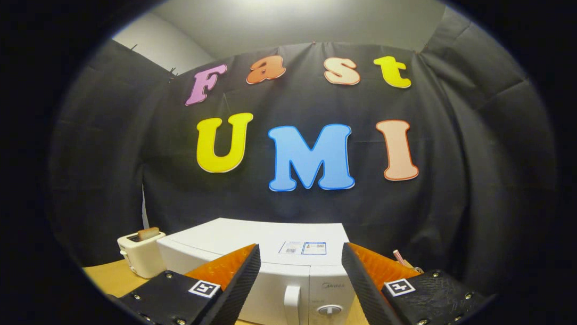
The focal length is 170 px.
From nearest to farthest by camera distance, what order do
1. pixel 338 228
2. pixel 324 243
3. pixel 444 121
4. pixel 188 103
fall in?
pixel 324 243 → pixel 338 228 → pixel 444 121 → pixel 188 103

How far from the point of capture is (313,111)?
0.753 metres

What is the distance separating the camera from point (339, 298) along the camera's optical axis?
168 millimetres

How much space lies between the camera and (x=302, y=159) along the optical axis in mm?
710

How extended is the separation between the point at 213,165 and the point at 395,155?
826 mm

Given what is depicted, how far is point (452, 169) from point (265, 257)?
76.0cm

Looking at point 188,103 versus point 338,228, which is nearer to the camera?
point 338,228

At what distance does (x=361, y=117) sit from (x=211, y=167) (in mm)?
747

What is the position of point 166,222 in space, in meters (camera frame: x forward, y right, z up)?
(0.782, -0.733, -0.375)

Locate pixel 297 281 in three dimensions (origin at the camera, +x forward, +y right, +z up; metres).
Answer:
(0.185, 0.009, -0.183)

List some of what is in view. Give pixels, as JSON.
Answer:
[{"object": "slice", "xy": [148, 233]}]

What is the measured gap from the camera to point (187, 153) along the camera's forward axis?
842 millimetres

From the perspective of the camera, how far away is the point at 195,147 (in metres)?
0.843

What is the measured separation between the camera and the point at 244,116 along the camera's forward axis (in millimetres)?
828

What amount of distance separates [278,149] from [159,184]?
2.494ft

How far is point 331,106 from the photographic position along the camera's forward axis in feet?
2.433

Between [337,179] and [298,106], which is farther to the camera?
[298,106]

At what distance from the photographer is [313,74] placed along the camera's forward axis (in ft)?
2.647
